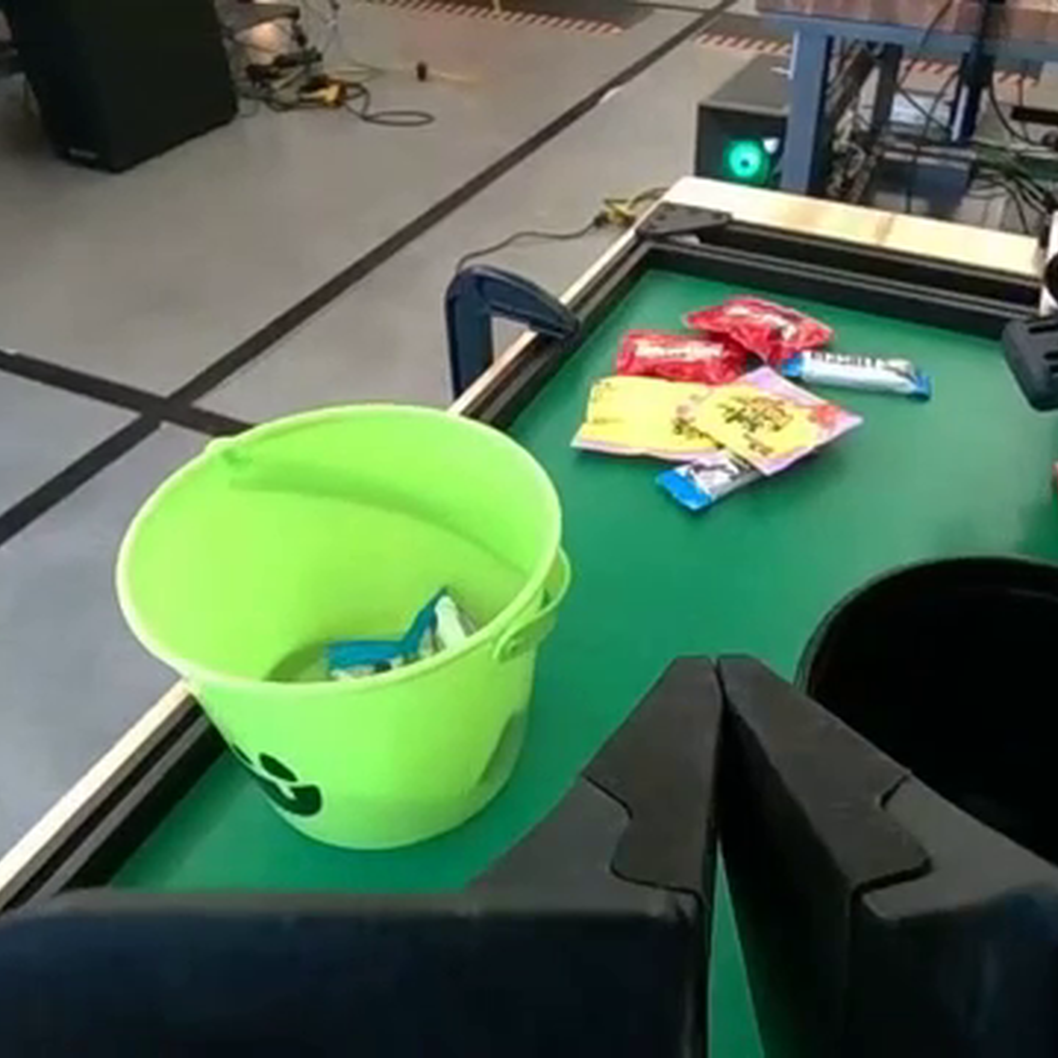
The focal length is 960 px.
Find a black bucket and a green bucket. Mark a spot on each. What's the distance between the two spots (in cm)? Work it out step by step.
Black bucket: at (1044, 686), depth: about 32.1 cm
Green bucket: at (371, 504), depth: about 39.8 cm
Offset across the image: about 25.7 cm
Depth offset = 39.8 - 32.1 = 7.7 cm
Total distance = sqrt(offset across the image^2 + depth offset^2) = sqrt(25.7^2 + 7.7^2) = 26.8 cm
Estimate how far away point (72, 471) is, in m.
1.910
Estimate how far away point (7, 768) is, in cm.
137.3
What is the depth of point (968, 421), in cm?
57.3
